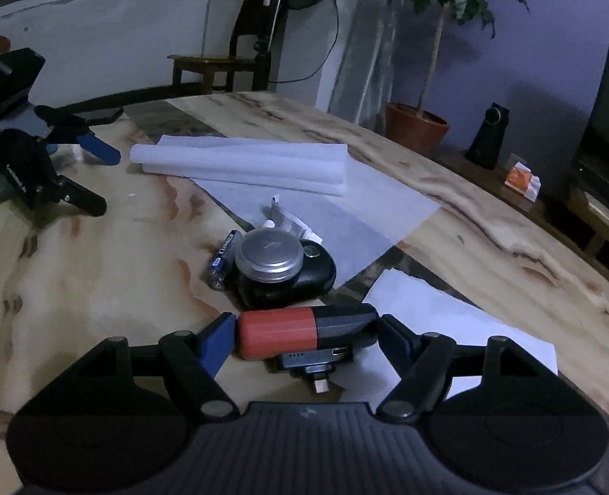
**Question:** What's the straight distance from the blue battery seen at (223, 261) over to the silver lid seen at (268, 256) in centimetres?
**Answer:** 3.8 cm.

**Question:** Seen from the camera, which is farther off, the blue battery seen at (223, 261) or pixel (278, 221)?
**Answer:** Pixel (278, 221).

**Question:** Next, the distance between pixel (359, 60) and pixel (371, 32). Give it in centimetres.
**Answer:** 13.1 cm.

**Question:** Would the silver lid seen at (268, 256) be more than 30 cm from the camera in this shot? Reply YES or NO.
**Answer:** NO.

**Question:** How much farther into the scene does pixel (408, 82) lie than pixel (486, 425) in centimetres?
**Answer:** 124.0 cm.

